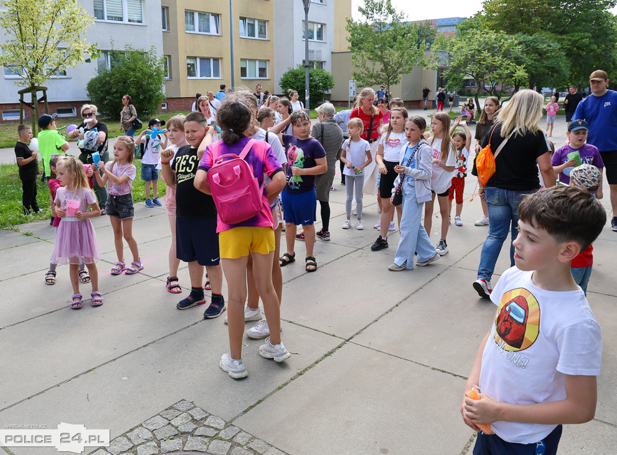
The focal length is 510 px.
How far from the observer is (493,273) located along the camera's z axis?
18.8 feet

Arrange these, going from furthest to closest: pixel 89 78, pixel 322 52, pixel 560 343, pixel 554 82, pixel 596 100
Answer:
pixel 322 52 > pixel 554 82 > pixel 89 78 > pixel 596 100 > pixel 560 343

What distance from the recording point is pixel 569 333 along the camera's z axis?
1.60 meters

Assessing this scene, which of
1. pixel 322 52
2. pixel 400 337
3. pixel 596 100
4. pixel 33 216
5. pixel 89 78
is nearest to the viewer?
pixel 400 337

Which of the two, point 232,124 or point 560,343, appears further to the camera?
point 232,124

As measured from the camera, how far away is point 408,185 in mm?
5892

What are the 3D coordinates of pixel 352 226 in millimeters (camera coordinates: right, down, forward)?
(685, -10, 8003)

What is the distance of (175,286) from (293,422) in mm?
2625

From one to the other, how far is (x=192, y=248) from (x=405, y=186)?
2.58 m

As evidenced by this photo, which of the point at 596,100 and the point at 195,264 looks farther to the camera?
the point at 596,100

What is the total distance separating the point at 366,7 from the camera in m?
32.5

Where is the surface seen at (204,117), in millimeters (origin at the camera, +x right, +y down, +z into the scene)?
(-931, -982, 4570)

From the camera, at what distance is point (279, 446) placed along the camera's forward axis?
303 cm

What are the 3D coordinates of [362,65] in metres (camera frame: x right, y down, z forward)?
(3.55, -10.64, 33.31)

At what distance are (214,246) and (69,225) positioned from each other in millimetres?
1526

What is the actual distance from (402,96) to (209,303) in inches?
1548

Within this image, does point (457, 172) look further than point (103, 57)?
No

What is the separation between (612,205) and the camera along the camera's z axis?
7.43 m

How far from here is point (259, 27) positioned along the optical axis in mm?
35852

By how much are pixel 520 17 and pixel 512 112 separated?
36999 millimetres

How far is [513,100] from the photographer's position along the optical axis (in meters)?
4.72

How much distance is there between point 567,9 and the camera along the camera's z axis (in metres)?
36.3

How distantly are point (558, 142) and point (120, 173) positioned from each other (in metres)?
16.8
